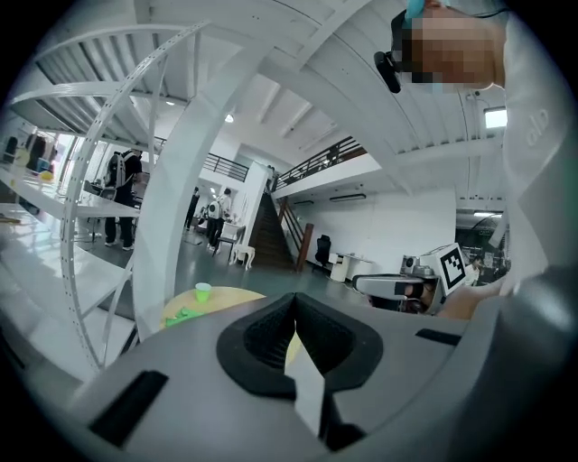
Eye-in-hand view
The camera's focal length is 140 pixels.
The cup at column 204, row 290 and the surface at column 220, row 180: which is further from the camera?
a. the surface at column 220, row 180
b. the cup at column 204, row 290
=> a
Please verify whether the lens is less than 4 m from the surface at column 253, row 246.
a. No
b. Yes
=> b
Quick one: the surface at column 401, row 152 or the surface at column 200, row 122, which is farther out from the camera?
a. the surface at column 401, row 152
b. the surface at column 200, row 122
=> a
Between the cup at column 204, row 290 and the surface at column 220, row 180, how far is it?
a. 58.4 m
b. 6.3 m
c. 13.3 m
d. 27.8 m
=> b
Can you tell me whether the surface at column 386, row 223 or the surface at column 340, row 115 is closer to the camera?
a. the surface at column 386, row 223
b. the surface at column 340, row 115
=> b
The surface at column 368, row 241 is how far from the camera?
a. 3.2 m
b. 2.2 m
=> a
